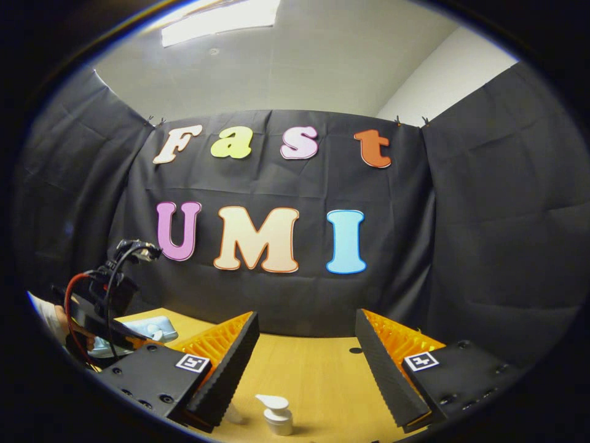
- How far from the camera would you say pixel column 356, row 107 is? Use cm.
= 227.3
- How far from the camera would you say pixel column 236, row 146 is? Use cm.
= 99.0
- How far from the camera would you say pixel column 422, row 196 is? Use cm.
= 89.3
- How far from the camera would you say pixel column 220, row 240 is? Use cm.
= 83.7
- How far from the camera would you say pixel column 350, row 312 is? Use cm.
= 74.9
